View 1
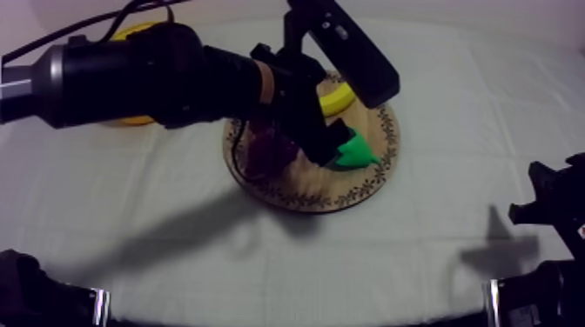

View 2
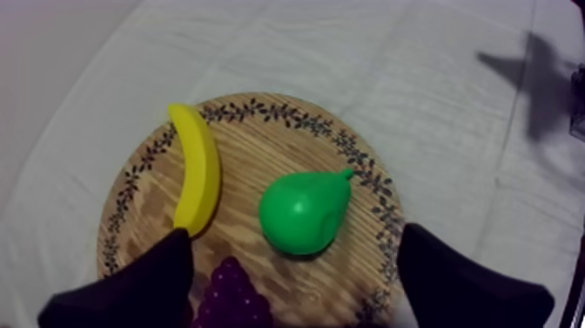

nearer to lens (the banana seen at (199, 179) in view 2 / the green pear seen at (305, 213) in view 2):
green pear
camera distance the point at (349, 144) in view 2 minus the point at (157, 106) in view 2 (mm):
-74
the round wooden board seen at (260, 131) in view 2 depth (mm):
359
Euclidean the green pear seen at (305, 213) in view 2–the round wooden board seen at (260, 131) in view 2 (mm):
129
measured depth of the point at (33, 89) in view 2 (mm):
386
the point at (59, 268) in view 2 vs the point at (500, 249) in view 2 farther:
point at (59, 268) in view 2
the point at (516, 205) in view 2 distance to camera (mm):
290
